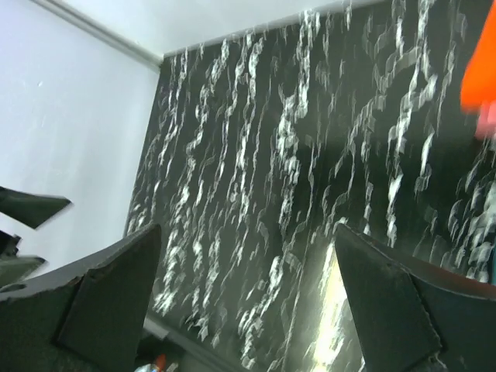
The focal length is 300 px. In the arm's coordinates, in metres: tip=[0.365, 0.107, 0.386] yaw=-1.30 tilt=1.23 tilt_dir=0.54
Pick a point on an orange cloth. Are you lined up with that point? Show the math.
Orange cloth: pixel (479, 79)
Where the gripper would land if it went straight down: (404, 258)
Error right in the image ≈ 0.121 m
Error up in the image ≈ 0.180 m
Image right, in the arm's axes = (cos(yaw), sin(yaw)) = (cos(-1.30), sin(-1.30)) = (0.267, -0.964)
Image up, in the arm's axes = (-sin(yaw), cos(yaw)) = (0.964, 0.267)
Move = error right × image right + error up × image up = 0.121 × (0.267, -0.964) + 0.180 × (0.964, 0.267) = (0.206, -0.069) m
Goal = tip + move = (0.365, 0.107) + (0.206, -0.069) = (0.571, 0.038) m
Length of the move = √(0.206² + (-0.069)²) = 0.217 m
Lined up (within 0.02 m)? 0.217 ≥ 0.02, so no
